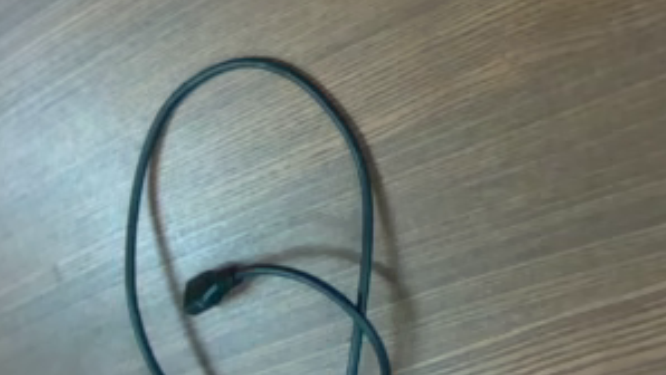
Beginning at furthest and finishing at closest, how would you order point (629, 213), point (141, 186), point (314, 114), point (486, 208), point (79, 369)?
point (79, 369), point (141, 186), point (314, 114), point (486, 208), point (629, 213)

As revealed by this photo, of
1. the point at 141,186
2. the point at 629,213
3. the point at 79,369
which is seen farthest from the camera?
the point at 79,369

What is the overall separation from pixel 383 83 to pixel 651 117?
5.28 inches

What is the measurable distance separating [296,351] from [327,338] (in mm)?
21

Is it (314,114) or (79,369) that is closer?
(314,114)

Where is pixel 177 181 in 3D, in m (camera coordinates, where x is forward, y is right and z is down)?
(0.424, -0.088, -0.003)

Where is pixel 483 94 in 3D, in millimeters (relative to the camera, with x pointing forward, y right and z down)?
(360, 77, -47)

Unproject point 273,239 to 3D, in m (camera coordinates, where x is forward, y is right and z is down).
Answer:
(0.408, -0.032, 0.029)

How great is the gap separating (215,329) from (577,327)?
0.203 metres

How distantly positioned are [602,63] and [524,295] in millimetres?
122

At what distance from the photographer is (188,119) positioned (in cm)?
41.7

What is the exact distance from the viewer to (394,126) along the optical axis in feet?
1.238

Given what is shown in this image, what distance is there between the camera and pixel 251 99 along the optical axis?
15.87 inches

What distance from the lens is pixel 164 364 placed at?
44.2 centimetres

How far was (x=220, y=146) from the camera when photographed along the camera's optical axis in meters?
0.413

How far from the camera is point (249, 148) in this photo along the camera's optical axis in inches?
16.02

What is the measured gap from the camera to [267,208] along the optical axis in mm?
408

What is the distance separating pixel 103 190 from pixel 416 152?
192 millimetres

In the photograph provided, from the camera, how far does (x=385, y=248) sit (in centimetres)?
38.7

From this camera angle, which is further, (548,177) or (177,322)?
(177,322)

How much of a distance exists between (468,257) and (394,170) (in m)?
0.059

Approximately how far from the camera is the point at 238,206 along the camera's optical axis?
1.356 ft

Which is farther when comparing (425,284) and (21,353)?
(21,353)
